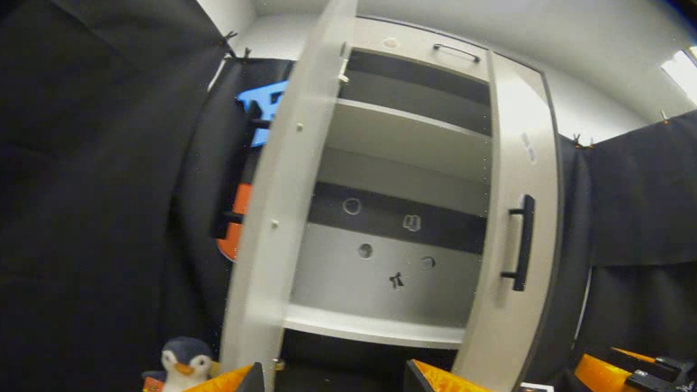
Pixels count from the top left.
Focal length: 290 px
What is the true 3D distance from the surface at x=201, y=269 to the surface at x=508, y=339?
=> 85.6 cm
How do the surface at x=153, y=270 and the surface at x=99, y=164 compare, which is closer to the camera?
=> the surface at x=99, y=164
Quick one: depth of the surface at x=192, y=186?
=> 85.9 cm
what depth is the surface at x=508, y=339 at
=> 36.0 cm
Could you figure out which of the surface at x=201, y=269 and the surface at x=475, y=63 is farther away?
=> the surface at x=201, y=269
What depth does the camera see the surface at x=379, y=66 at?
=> 60.5 cm
